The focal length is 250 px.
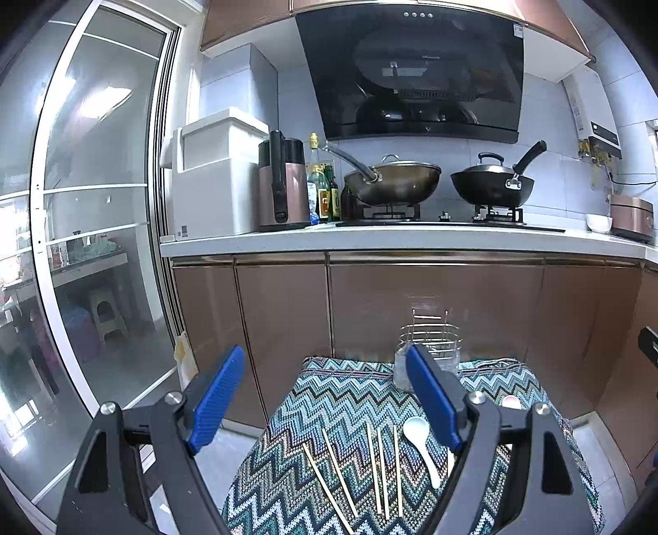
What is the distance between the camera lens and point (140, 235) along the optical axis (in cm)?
80.5

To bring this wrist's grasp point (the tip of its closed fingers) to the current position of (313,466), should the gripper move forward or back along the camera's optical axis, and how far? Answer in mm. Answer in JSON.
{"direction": "forward", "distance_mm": 190}

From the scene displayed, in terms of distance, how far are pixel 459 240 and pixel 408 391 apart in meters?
0.347

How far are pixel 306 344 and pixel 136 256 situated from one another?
75.5cm

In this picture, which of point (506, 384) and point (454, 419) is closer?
point (454, 419)

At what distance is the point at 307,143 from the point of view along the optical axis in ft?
3.479

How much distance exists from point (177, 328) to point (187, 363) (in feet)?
0.632

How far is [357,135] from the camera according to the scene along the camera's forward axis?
0.956 m

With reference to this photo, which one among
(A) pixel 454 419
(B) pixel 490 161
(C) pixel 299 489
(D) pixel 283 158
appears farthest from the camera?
(B) pixel 490 161

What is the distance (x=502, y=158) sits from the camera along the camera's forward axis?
0.663m

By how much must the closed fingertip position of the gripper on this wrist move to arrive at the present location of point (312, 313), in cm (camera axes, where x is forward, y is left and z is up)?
(50.4, 3.4, -5.7)

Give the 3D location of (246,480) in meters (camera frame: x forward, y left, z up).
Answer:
(0.286, 0.124, -0.320)

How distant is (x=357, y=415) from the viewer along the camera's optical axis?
1.446 feet

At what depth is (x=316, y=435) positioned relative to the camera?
0.394 metres

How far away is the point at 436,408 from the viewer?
0.256 ft

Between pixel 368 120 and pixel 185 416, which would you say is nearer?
pixel 185 416

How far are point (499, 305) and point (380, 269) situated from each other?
319mm

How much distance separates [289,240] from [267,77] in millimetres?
893

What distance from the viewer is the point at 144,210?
80.9 centimetres

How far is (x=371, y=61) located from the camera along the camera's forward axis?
0.620 m

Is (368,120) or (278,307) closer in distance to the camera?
(278,307)

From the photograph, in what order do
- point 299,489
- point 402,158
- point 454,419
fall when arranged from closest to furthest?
point 454,419, point 299,489, point 402,158

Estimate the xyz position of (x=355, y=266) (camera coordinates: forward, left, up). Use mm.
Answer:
(574, -67, 25)

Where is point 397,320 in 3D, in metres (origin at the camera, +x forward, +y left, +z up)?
(0.586, -0.173, -0.106)

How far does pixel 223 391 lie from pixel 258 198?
68.2 centimetres

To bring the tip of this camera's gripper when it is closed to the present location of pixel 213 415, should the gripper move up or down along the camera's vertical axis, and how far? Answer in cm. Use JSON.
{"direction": "down", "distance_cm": 1.8}

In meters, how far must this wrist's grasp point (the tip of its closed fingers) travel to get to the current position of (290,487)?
0.327
